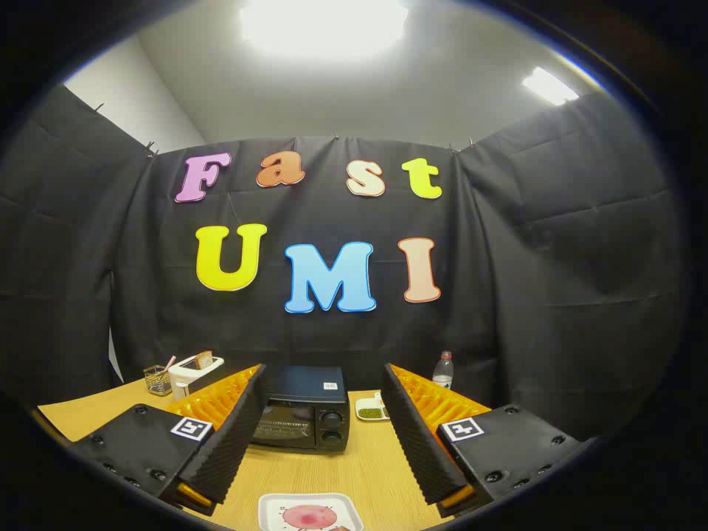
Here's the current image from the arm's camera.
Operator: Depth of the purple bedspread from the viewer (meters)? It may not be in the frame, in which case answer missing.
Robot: missing
